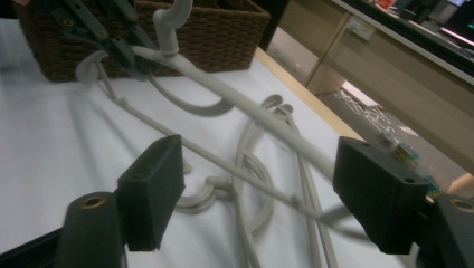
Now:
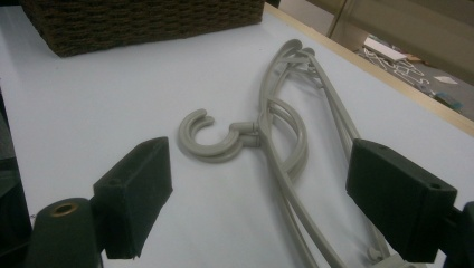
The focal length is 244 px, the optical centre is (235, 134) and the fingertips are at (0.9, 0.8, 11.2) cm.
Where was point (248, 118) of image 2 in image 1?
[224, 174]
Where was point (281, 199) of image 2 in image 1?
[242, 257]
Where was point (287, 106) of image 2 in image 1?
[260, 163]
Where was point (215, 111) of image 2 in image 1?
[194, 160]
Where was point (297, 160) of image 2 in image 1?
[262, 221]
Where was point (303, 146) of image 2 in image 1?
[269, 207]
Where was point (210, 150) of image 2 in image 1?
[186, 201]
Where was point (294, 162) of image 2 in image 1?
[259, 223]
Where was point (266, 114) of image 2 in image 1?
[241, 168]
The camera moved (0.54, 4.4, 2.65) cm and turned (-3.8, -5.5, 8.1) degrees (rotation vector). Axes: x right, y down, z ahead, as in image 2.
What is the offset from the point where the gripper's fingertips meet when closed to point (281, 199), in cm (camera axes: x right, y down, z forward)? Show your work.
Same point in image 1: (242, 257)
Lens distortion: small
With the camera's turn undone = (242, 257) rotated by (3.8, 5.5, -8.1) degrees = (281, 235)
Disparity in y = 235 − 199 = 36 px
Pixels from centre = 235 − 134 = 101 px
Depth = (focal length × move down − pixels from centre × move ahead) / disparity = (244 × 4.4 − 101 × 2.65) / 36 = (1073.6 − 267.65) / 36 = 805.95 / 36 = 22.4 cm
Right of the camera = (x − centre x) × depth / focal length = (281 − 235) × 22.4 / 244 = 4.2 cm
Down from the camera = (y − centre y) × depth / focal length = (199 − 134) × 22.4 / 244 = 6.0 cm
Offset = (right, down, depth) − fingertips = (4.2, 6.0, 22.4) − (0.9, 0.8, 11.2) = (3.3, 5.2, 11.2) cm
Between the fingers? no
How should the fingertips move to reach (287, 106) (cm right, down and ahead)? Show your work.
Same point in image 1: (260, 163)
Lens distortion: small
With the camera's turn undone = (260, 163) rotated by (3.8, 5.5, -8.1) degrees = (286, 142)
Disparity in y = 142 − 106 = 36 px
Pixels from centre = 142 − 134 = 8 px
Depth = (focal length × move down − pixels from centre × move ahead) / disparity = (244 × 4.4 − 8 × 2.65) / 36 = (1073.6 − 21.2) / 36 = 1052.4 / 36 = 29.2 cm
Right of the camera = (x − centre x) × depth / focal length = (287 − 235) × 29.2 / 244 = 6.2 cm
Down from the camera = (y − centre y) × depth / focal length = (106 − 134) × 29.2 / 244 = -3.4 cm
Offset = (right, down, depth) − fingertips = (6.2, -3.4, 29.2) − (0.9, 0.8, 11.2) = (5.3, -4.2, 18.0) cm
Between the fingers? no
